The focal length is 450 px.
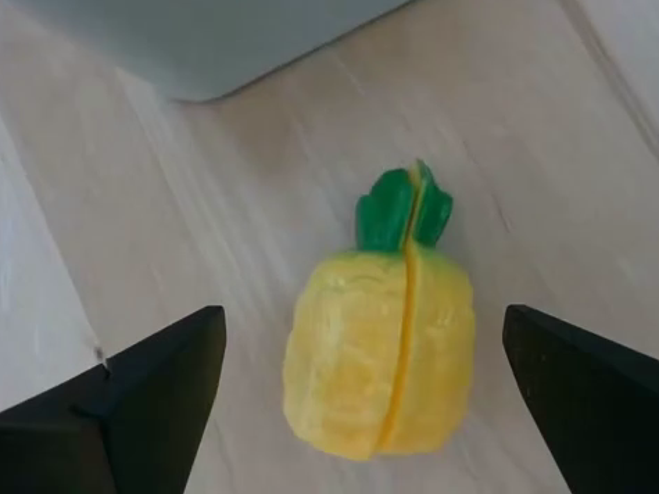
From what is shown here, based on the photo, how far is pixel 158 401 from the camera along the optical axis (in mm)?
73

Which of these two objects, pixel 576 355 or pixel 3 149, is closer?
pixel 576 355

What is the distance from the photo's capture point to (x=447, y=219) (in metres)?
0.134

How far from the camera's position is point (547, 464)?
0.467 feet

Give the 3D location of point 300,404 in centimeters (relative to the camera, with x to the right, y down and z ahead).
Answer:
(-0.8, 4.1, 11.7)

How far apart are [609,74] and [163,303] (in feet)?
0.551

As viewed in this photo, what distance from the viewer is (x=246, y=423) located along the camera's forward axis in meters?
0.157

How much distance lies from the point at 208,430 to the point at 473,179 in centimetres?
12.5

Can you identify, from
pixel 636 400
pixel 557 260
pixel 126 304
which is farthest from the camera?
pixel 126 304

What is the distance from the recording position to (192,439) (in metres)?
0.087

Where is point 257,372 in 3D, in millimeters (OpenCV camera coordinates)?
(-25, 44, 157)

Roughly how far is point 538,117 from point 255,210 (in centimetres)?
9.8

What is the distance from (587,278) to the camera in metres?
0.141

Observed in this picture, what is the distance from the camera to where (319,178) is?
153mm

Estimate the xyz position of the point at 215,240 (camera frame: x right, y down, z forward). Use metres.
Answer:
(-0.041, -0.002, 0.161)

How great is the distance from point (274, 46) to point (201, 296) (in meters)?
0.087

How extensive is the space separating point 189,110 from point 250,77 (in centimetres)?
2.9

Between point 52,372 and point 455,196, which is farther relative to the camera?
point 52,372

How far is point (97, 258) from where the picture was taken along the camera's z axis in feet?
0.550

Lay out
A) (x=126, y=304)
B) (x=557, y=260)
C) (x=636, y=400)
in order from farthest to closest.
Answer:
(x=126, y=304) → (x=557, y=260) → (x=636, y=400)

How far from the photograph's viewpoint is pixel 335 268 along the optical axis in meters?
0.115

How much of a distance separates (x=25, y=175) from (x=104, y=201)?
0.035 m

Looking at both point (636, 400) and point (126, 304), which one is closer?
point (636, 400)
